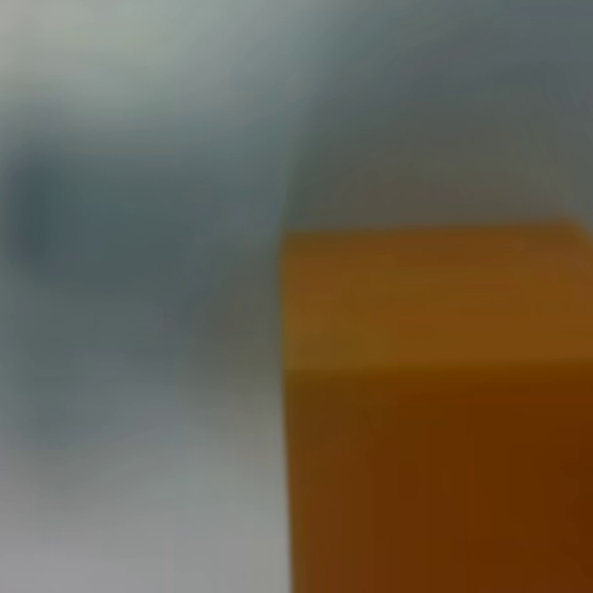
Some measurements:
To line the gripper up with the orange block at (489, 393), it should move two centimetres to the right and one centimetre up.
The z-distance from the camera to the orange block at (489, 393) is eleven centimetres.
